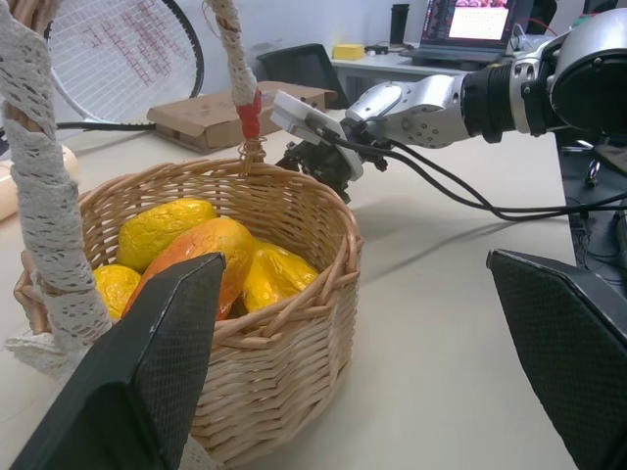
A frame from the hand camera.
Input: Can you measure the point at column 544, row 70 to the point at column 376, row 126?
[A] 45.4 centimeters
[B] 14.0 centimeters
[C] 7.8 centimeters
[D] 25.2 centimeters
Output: [B]
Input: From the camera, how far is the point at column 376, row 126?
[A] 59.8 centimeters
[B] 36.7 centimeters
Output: [B]
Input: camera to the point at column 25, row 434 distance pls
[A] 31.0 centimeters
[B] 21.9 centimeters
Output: [B]
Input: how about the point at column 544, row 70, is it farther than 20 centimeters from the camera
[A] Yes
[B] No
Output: [A]
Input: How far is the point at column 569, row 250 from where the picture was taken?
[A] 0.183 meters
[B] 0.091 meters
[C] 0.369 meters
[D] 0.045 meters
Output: [C]
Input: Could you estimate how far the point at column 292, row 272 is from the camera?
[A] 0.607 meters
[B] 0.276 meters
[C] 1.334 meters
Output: [B]
